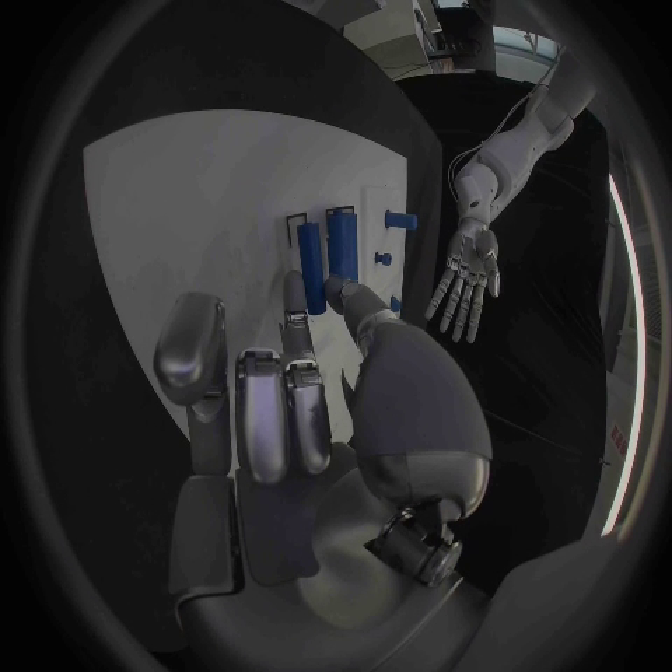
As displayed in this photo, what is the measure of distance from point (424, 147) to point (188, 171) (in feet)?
1.65

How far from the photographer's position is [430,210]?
0.44 meters

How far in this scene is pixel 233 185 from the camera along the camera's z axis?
10.1 centimetres

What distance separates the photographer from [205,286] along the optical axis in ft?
0.34

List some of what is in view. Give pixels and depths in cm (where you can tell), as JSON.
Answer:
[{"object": "slim bar", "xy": [312, 268]}, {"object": "wide block", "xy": [340, 251], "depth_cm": 15.7}]

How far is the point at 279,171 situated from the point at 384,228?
17.8 cm

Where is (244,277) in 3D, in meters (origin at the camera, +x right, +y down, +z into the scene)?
(-0.063, -0.033, 0.126)

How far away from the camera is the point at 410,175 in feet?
0.99

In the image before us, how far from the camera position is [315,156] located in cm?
14.2

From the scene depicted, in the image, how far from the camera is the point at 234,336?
13.0 cm

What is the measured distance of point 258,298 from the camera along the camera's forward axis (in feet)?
0.46

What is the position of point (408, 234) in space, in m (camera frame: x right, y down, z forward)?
(0.155, -0.164, 0.343)

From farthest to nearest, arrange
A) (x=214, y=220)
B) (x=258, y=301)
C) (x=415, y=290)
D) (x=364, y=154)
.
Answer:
(x=415, y=290), (x=364, y=154), (x=258, y=301), (x=214, y=220)

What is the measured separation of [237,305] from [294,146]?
115 mm

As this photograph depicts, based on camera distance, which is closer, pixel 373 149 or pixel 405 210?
pixel 373 149

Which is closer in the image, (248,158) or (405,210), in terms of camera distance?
(248,158)

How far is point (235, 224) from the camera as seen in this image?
11.1 cm

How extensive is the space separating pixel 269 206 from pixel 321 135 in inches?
3.27
